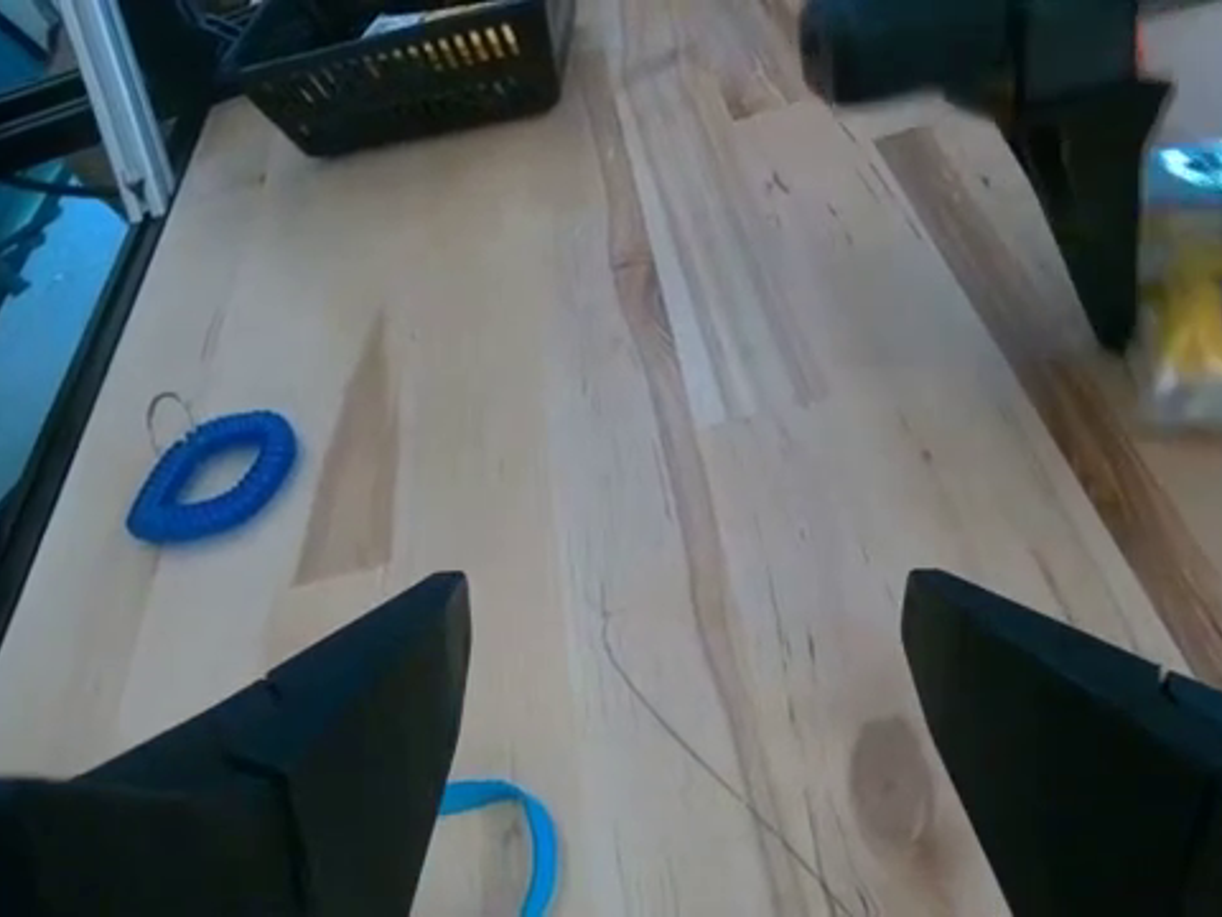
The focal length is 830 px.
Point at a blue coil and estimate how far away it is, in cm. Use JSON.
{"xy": [169, 520], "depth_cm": 26.1}
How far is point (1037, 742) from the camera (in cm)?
7.8
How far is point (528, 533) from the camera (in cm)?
23.4
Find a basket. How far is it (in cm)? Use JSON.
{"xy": [357, 90], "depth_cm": 36.1}
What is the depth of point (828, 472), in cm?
22.1
